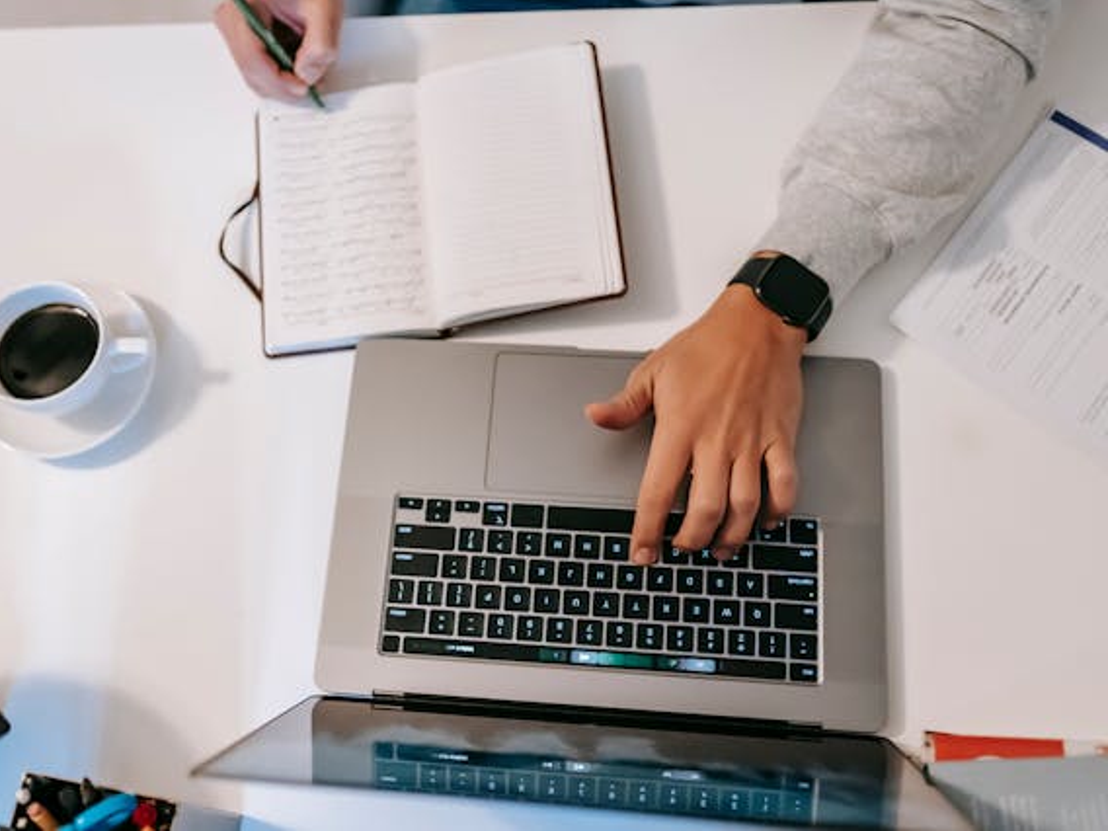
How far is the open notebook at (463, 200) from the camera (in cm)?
75.0
